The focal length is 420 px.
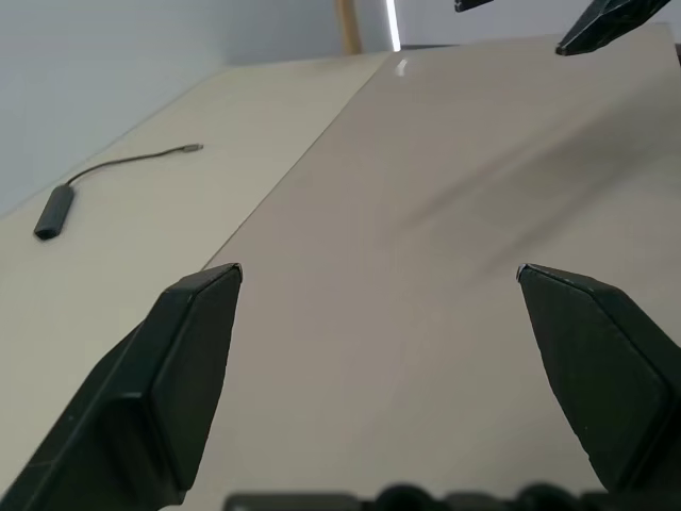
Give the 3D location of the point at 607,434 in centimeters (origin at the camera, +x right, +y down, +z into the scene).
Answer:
(4.6, 3.1, 7.1)

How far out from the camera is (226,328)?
91 mm

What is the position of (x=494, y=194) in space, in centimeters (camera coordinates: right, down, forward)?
(13.7, -5.6, 37.3)

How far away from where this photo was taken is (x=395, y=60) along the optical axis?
2.401 ft

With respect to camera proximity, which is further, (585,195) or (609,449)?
(585,195)

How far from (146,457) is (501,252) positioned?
28.7 cm

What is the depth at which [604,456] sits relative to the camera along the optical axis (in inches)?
2.84

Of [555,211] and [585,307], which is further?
[555,211]

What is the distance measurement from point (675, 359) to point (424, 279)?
0.238m

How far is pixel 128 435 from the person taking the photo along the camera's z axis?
0.060 meters

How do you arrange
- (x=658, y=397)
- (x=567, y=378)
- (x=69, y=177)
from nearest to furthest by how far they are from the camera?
(x=658, y=397) → (x=567, y=378) → (x=69, y=177)

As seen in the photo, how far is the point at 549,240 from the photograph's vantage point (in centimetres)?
30.8

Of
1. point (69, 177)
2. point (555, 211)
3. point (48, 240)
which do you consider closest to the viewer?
point (555, 211)

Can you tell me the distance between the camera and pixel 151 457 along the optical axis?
63mm

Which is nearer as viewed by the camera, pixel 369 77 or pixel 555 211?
pixel 555 211

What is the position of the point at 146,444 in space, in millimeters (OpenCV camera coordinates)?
(-29, 28, 62)

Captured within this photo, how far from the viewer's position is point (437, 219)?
0.359 metres

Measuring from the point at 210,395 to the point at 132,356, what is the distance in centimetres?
2.0

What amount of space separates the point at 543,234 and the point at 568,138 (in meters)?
0.154

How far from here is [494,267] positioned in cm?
29.6

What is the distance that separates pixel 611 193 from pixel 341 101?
426mm

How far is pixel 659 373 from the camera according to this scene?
0.061 m

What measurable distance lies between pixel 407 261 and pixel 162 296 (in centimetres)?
25.8
